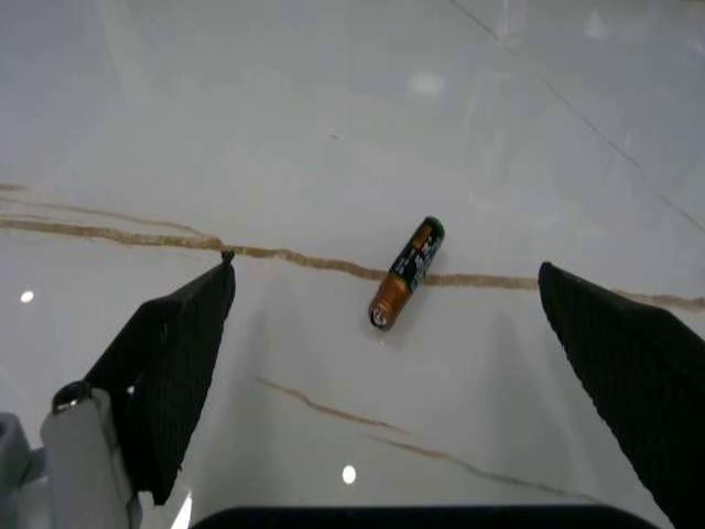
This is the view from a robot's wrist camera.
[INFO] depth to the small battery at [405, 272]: 13 centimetres
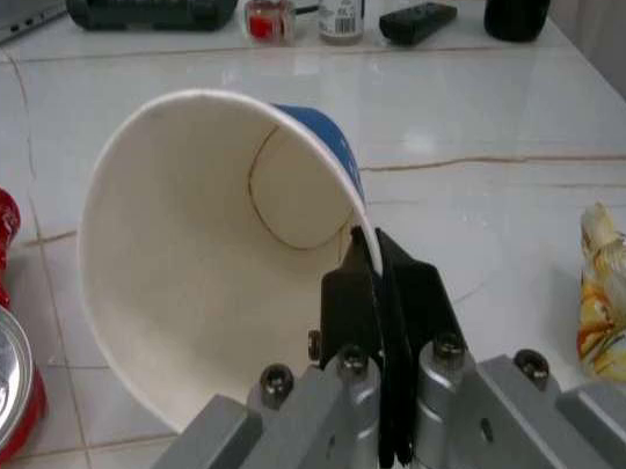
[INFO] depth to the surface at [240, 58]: 43 centimetres
